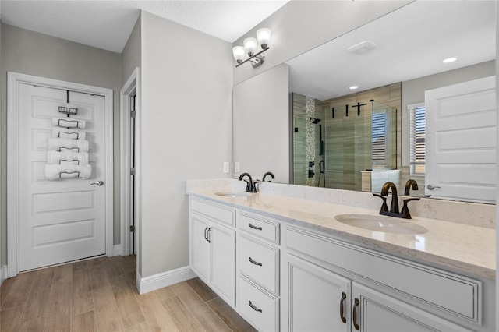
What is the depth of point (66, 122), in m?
2.670
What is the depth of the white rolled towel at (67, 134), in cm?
269.9
